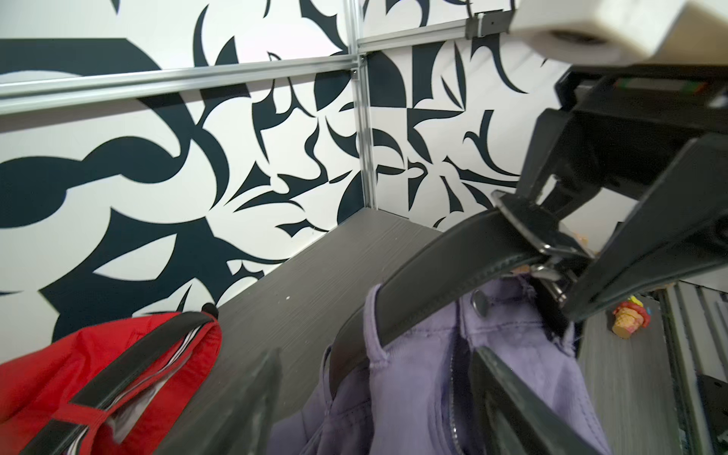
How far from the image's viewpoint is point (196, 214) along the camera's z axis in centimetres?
50.9

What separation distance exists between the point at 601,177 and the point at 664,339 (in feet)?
1.548

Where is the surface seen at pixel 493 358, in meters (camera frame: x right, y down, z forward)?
(0.040, 0.043, 0.084)

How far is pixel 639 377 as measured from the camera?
0.368m

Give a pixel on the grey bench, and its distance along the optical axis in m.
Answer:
(315, 276), 0.605 m

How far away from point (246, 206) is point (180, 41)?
29.9cm

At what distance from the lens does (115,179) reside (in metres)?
0.405

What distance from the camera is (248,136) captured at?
1.817ft

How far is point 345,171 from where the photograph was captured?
816 millimetres

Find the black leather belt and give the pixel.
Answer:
(452, 268)

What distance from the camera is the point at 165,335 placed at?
33.6 cm

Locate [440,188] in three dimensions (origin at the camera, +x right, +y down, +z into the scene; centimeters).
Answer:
(19.9, -8.2, 73.0)

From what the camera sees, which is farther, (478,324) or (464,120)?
(464,120)

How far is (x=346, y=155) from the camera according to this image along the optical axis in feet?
2.638

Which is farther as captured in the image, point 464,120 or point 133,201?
point 464,120

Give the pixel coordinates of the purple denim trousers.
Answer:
[413,394]

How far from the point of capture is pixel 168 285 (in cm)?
49.7

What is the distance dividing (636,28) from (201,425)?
0.142 metres

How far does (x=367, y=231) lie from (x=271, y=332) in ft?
1.210

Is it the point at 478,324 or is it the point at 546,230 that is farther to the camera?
the point at 478,324
